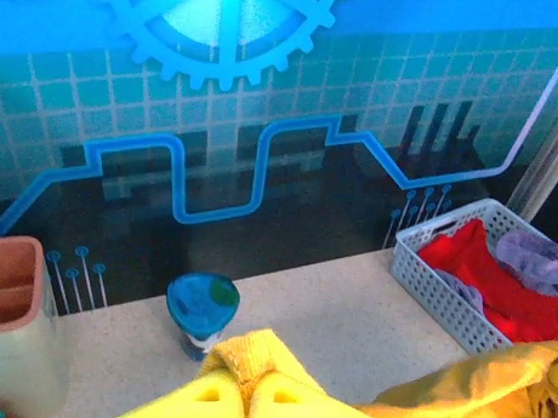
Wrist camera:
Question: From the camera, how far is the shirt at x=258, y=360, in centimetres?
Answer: 9.0 cm.

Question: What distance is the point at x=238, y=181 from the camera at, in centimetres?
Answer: 65.6 cm.

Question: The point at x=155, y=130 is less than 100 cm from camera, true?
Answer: Yes.

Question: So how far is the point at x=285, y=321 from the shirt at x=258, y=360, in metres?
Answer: 0.661 m.

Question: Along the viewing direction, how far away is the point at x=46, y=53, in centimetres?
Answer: 45.3 cm.

